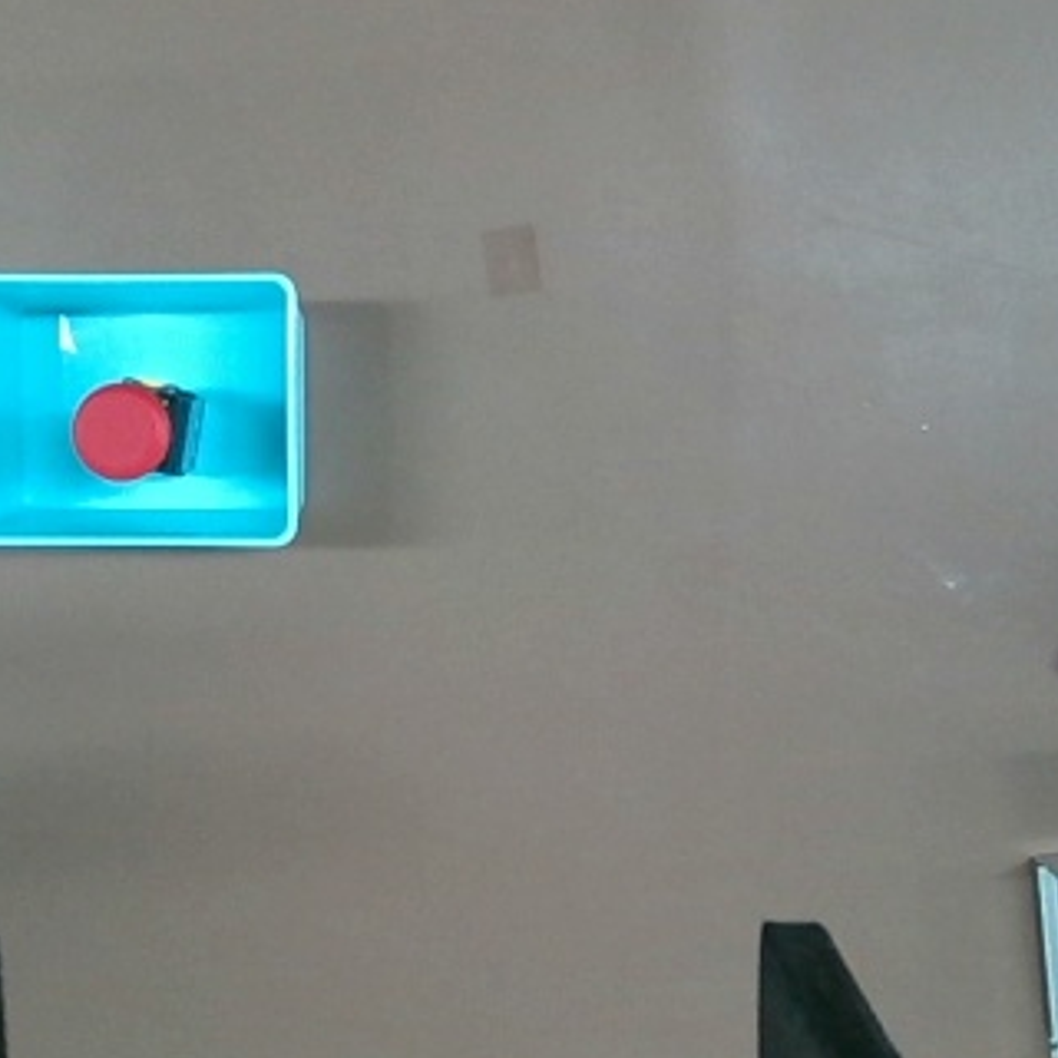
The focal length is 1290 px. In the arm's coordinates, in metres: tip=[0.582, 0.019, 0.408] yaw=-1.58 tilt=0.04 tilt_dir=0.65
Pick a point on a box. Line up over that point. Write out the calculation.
Box: pixel (246, 414)
Spot straight below the gripper: (471, 558)
Offset right in the image ≈ -0.102 m
Offset up in the image ≈ 0.067 m
Image right, in the arm's axes = (cos(yaw), sin(yaw)) = (cos(-1.58), sin(-1.58)) = (-0.009, -1.000)
Image up, in the arm's axes = (-sin(yaw), cos(yaw)) = (1.000, -0.009)
Move = offset right × image right + offset up × image up = -0.102 × (-0.009, -1.000) + 0.067 × (1.000, -0.009) = (0.068, 0.101) m
Goal = tip + move = (0.582, 0.019) + (0.068, 0.101) = (0.650, 0.120) m
Distance to move = √(0.068² + 0.101²) = 0.122 m
Lined up already (within 0.02 m)? 0.122 ≥ 0.02, so no
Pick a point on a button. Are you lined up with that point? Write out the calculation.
Button: pixel (120, 434)
Spot straight below the gripper: (471, 558)
Offset right in the image ≈ -0.135 m
Offset up in the image ≈ 0.061 m
Image right, in the arm's axes = (cos(yaw), sin(yaw)) = (cos(-1.58), sin(-1.58)) = (-0.009, -1.000)
Image up, in the arm's axes = (-sin(yaw), cos(yaw)) = (1.000, -0.009)
Move = offset right × image right + offset up × image up = -0.135 × (-0.009, -1.000) + 0.061 × (1.000, -0.009) = (0.062, 0.134) m
Goal = tip + move = (0.582, 0.019) + (0.062, 0.134) = (0.644, 0.153) m
Distance to move = √(0.062² + 0.134²) = 0.148 m
Lined up (within 0.02 m)? 0.148 ≥ 0.02, so no
